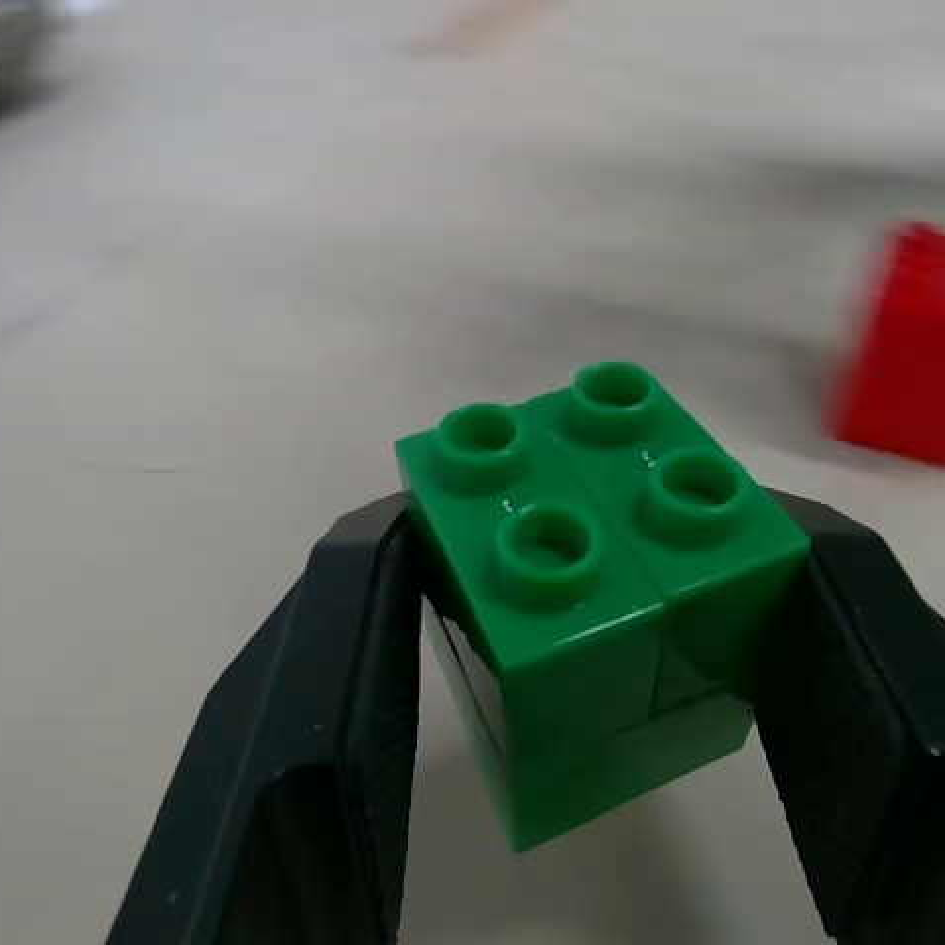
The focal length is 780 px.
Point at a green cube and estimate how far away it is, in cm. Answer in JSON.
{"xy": [593, 569], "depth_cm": 7.0}
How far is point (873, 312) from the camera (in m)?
0.156
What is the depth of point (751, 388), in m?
0.189
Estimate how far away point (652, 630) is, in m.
0.072
